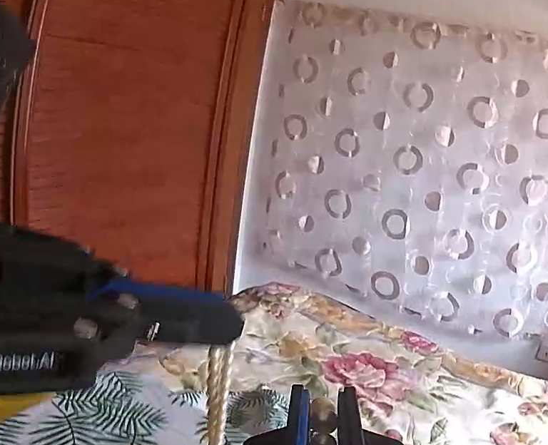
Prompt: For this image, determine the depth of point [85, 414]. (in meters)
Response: Around 0.49 m.

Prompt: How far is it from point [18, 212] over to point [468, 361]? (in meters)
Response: Straight line: 1.40 m.

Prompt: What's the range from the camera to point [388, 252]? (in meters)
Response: Estimated at 2.19 m.

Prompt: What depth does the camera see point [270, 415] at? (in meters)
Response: Roughly 0.87 m.

